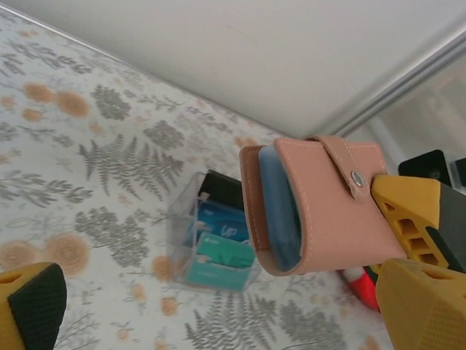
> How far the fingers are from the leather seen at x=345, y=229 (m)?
0.097 m in a straight line.
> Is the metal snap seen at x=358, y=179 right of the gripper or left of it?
right
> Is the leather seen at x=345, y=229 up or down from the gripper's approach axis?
It's down in the gripper's frame.
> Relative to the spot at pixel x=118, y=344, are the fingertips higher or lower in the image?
In the image, the fingertips appear higher than the spot at pixel x=118, y=344.
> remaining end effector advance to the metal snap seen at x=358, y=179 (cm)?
Approximately 9.5 cm.
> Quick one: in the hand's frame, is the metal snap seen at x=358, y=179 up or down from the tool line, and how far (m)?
The gripper should go 0.023 m down.
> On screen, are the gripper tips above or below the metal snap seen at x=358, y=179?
The gripper tips appear below the metal snap seen at x=358, y=179 in the image.
